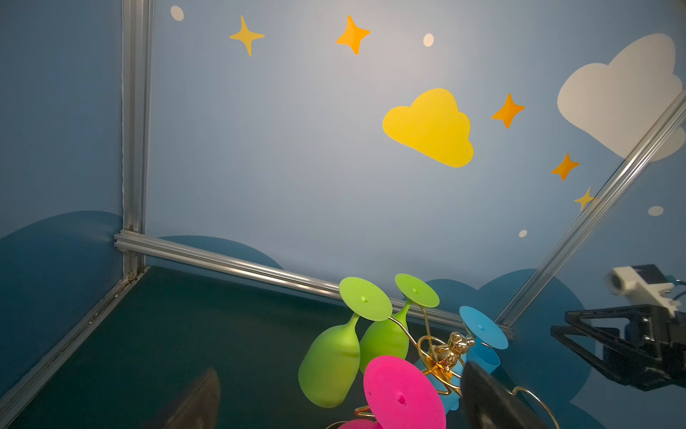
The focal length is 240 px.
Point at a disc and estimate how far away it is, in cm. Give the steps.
Pixel: (365, 298)
Edge pixels: (340, 283), (390, 315)
Apparent span = sqrt((390 - 340)^2 + (315 - 283)^2) = 59 px
Real span ≈ 7.4 cm
Distance = focal length * real span / apparent span = 240 * 7.4 / 59 = 30.1 cm
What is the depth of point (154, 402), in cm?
39.7
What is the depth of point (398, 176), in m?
0.610
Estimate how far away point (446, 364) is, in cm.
28.5
